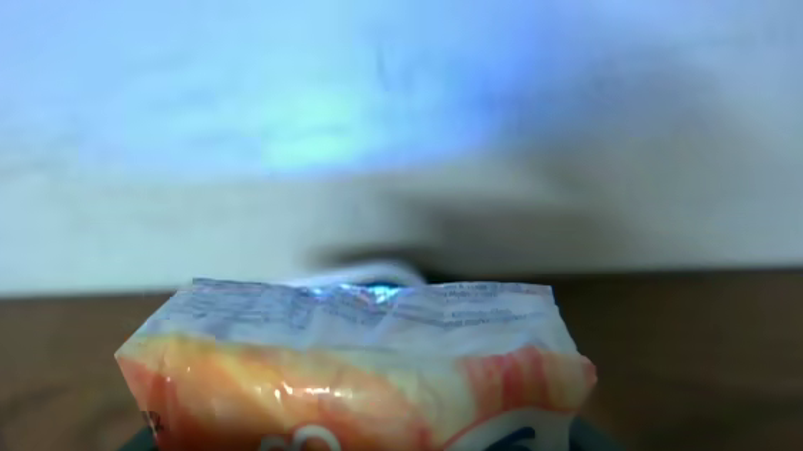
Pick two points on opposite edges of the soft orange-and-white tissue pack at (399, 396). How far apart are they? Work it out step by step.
Physical span: about 6.0 cm
Edges: (134, 396), (586, 396)
Span in the image = 586 - 134 = 452 px
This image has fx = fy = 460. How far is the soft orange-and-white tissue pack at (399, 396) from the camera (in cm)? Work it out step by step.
Distance from the camera = focal length * physical span / span in the image = 460 * 6.0 / 452 = 6.1 cm
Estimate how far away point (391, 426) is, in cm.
5.9
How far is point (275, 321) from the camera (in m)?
0.068
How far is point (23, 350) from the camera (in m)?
0.334
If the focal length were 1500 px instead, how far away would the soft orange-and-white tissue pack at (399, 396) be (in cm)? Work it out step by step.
Distance from the camera = focal length * physical span / span in the image = 1500 * 6.0 / 452 = 19.9 cm
